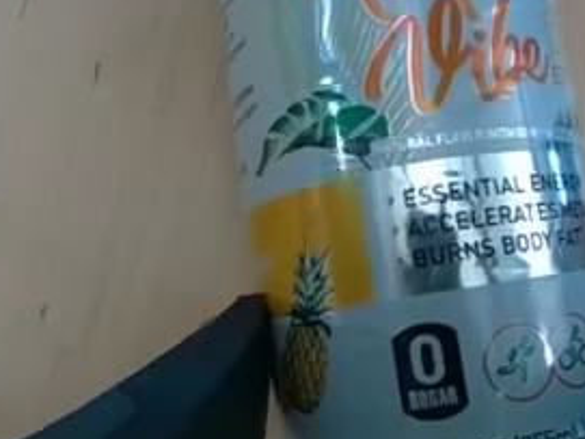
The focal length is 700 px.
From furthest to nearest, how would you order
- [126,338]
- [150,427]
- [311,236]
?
[126,338]
[311,236]
[150,427]

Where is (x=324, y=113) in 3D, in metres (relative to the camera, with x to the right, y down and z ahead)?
(0.004, -0.013, 0.087)

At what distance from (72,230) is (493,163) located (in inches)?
3.02

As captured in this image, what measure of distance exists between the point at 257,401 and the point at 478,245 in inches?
1.41

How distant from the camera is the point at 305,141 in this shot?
89mm

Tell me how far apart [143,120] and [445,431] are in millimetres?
80

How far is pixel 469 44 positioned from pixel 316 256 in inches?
1.27

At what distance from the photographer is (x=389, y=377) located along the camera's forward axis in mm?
82

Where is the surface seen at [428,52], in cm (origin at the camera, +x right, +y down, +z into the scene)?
(1.7, -2.0, 8.4)

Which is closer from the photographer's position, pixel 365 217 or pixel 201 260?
pixel 365 217

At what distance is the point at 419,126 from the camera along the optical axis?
8.3 centimetres

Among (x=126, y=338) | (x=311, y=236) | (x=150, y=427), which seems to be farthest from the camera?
(x=126, y=338)

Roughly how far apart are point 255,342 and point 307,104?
0.102 feet

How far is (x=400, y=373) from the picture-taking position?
0.267ft

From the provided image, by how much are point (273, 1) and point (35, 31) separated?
0.190 feet

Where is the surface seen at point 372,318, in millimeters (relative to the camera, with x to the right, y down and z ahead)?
(10, 12, 83)

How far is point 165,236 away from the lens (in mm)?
128

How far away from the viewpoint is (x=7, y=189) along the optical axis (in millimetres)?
126

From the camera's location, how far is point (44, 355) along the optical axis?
123 millimetres

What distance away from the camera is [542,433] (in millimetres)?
79

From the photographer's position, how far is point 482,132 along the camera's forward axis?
0.08 meters

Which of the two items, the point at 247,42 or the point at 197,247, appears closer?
the point at 247,42

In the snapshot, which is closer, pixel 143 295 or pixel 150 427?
pixel 150 427
